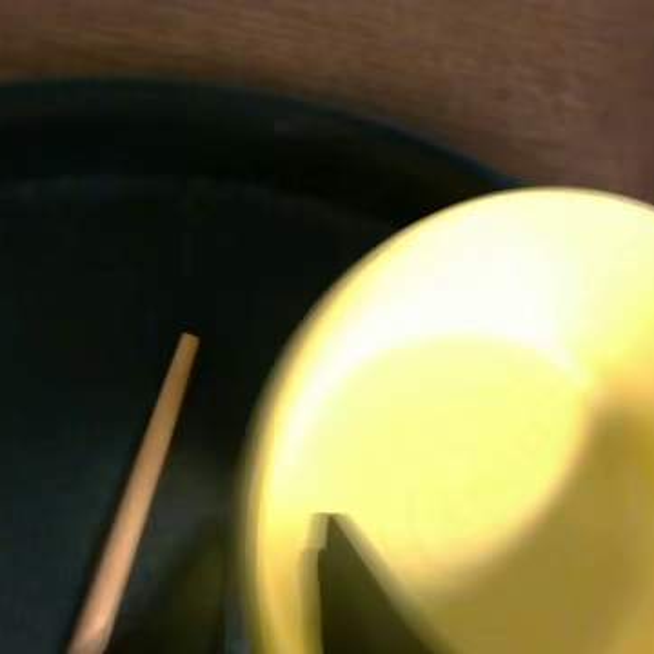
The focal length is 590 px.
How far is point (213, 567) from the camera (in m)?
0.073
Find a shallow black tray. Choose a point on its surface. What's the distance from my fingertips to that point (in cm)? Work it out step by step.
Where the fingertips would meet: at (268, 542), depth ~ 9.5 cm
Shallow black tray: at (151, 209), depth ~ 14.7 cm
Ahead = object depth - fingertip depth = 14.7 - 9.5 = 5.2 cm
Right of the fingertips ~ -2.9 cm
Down from the fingertips ~ -6.4 cm
Total distance = sqrt(ahead**2 + right**2 + down**2) = sqrt(5.2**2 + (-2.9)**2 + (-6.4)**2) = 8.7 cm
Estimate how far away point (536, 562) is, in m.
0.123
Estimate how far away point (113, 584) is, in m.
0.137
